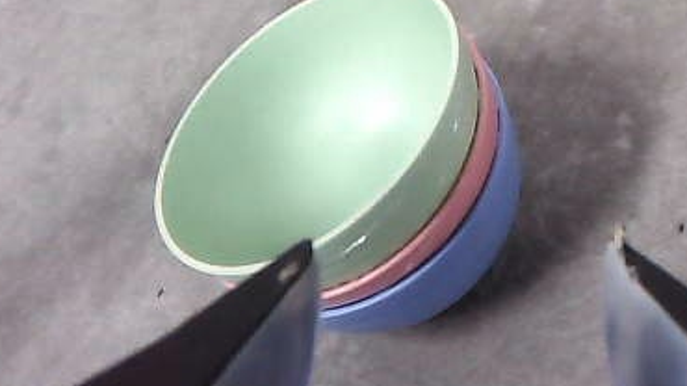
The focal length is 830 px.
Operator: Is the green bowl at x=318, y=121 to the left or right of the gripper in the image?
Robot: left
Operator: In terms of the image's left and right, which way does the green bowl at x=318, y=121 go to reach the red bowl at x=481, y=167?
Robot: right
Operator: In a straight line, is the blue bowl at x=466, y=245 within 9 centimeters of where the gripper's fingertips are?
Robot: No
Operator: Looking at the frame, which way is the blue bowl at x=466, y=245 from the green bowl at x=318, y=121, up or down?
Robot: down
